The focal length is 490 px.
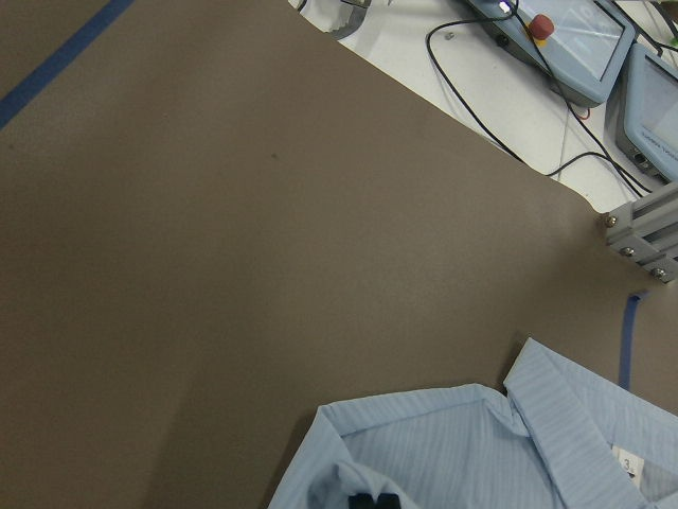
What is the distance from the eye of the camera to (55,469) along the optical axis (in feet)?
0.62

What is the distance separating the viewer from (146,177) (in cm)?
25.2

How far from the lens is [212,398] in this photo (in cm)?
22.4

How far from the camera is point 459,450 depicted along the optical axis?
0.867 feet

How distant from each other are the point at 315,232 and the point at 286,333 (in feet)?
0.20

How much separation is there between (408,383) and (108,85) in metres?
0.23

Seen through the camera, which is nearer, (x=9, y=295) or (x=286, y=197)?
(x=9, y=295)

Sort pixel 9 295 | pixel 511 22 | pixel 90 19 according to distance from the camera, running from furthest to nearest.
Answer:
1. pixel 511 22
2. pixel 90 19
3. pixel 9 295

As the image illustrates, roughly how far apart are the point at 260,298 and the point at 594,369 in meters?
0.23

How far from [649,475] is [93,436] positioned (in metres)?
0.33

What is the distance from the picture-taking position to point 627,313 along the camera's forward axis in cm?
36.3

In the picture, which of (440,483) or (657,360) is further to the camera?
(657,360)

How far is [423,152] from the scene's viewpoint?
1.121ft

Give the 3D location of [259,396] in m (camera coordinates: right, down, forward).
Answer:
(-0.038, 0.065, 0.233)

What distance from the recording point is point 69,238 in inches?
8.87

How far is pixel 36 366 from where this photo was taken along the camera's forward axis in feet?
0.66

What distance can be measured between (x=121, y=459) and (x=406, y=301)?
0.17 meters

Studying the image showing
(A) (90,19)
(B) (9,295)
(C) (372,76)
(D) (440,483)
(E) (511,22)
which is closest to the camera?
(B) (9,295)

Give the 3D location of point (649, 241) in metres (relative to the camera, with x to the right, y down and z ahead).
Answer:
(0.229, -0.012, 0.362)

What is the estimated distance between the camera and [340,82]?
1.100ft

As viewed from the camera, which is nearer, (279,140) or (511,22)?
(279,140)

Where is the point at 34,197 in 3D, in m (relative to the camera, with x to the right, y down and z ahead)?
(-0.140, -0.027, 0.226)

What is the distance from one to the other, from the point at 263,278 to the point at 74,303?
0.286ft
